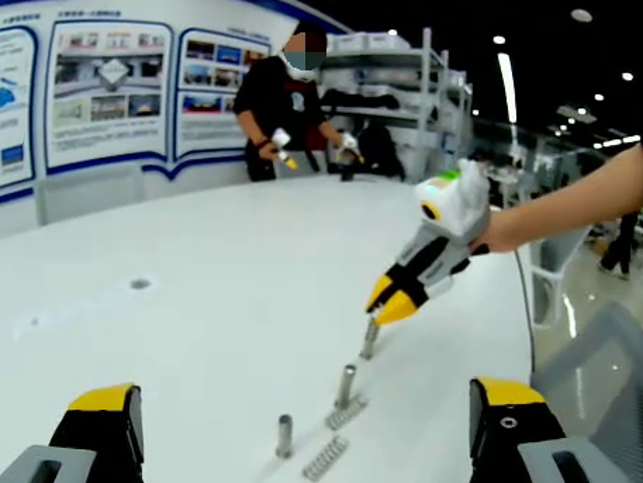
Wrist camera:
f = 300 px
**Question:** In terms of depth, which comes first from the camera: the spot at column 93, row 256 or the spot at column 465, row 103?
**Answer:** the spot at column 93, row 256

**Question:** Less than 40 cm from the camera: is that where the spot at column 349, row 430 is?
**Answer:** yep

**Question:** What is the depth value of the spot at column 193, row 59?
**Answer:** 189.8 cm

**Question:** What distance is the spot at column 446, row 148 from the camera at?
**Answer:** 328.5 cm

